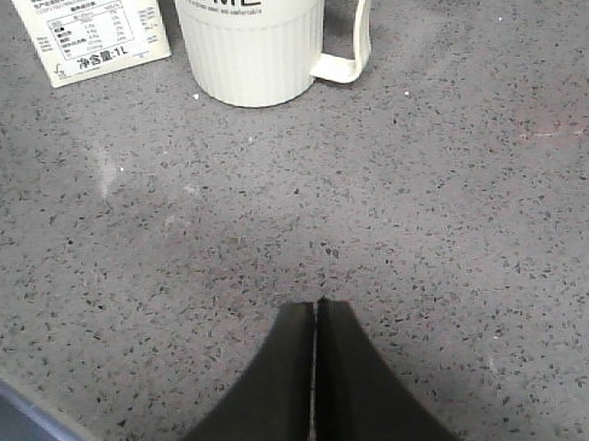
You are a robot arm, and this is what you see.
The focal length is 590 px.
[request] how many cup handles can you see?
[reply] Just one
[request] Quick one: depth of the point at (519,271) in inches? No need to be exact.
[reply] 11 inches.
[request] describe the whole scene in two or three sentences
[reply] A grey surface with black speckles fills most of the view and is mostly clear. At the top, a white cup with a handle on its right stands beside a pale carton with Chinese text, both cut off by the frame. The dark tip of the gripper comes in from the bottom centre, and a bluish edge shows at the bottom left.
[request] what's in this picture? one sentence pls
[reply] A speckled grey tabletop with the lower parts of a white cup and a printed carton at the top edge, and a dark gripper tip at the bottom.
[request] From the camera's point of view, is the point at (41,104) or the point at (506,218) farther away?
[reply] The point at (41,104).
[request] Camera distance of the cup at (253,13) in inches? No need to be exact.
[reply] 11 inches.
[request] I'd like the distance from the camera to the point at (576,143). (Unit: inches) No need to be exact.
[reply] 12 inches.
